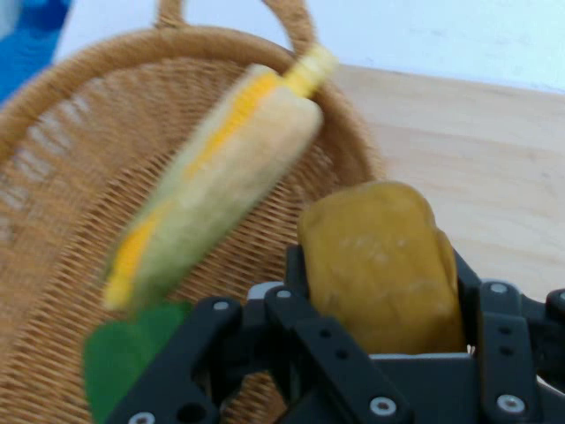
Q: Edge to edge, how wide is the corn? Roughly is fine. Don't use digits.
A: fifty-two millimetres
Q: real length of the corn? Roughly is fine. Don't use digits.
A: two hundred four millimetres
Q: nearer the camera? the corn or the basket
A: the corn
